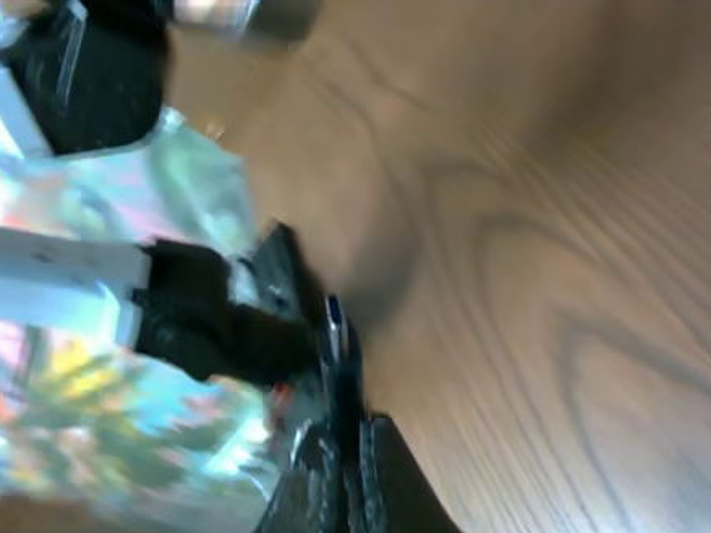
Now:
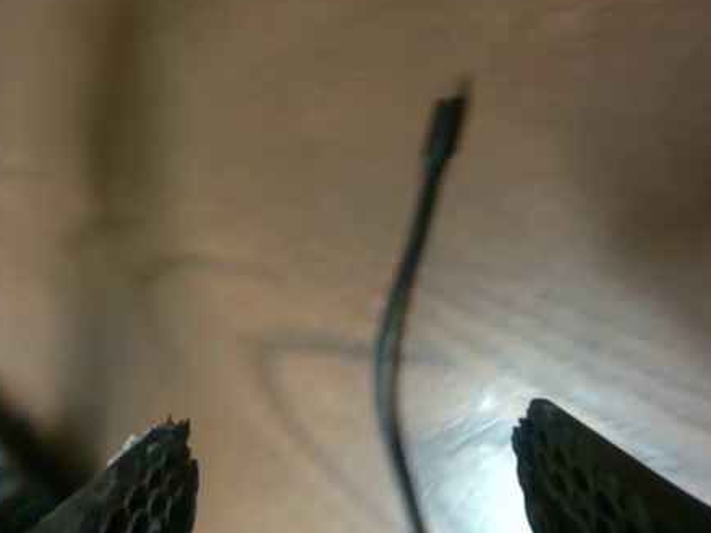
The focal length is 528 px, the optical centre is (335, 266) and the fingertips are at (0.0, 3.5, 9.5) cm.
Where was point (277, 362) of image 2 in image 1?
[583, 342]
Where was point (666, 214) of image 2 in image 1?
out of view
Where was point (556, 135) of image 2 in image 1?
out of view
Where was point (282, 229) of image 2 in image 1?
[651, 243]
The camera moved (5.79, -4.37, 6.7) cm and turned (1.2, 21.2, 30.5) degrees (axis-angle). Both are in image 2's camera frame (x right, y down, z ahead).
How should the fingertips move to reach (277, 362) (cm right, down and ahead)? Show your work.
Same point in image 1: (583, 342)
Lens distortion: small
With the camera's turn undone = (583, 342) rotated by (-1.2, -21.2, -30.5) degrees = (386, 270)
Parallax in x = 386 - 277 = 109 px
Pixels from centre = 386 - 335 = 51 px
Depth = (focal length × move right - pixels from centre × move ahead) / parallax = (528 × 5.79 - 51 × 6.7) / 109 = (3057.12 - 341.7) / 109 = 2715.42 / 109 = 24.9 cm
Right of the camera = (x - centre x) × depth / focal length = (277 - 335) × 24.9 / 528 = -2.7 cm
Down from the camera = (y - centre y) × depth / focal length = (362 - 266) × 24.9 / 528 = 4.5 cm
Offset = (right, down, depth) - fingertips = (-2.7, 4.5, 24.9) - (0.0, 3.5, 9.5) = (-2.7, 1.0, 15.4) cm
If I closed now, would that point be between the fingertips? no
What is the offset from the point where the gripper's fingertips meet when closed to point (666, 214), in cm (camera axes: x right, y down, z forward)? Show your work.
Same point in image 1: out of view, so can't triangulate
Estimated depth ≈ 15.5 cm
Right of the camera = (x - centre x) × depth / focal length = (666 - 335) × 15.5 / 528 = 9.7 cm
Down from the camera = (y - centre y) × depth / focal length = (214 - 266) × 15.5 / 528 = -1.5 cm
Offset = (right, down, depth) - fingertips = (9.7, -1.5, 15.5) - (0.0, 3.5, 9.5) = (9.7, -5.0, 6.0) cm
If I closed now, would that point be between the fingertips? no
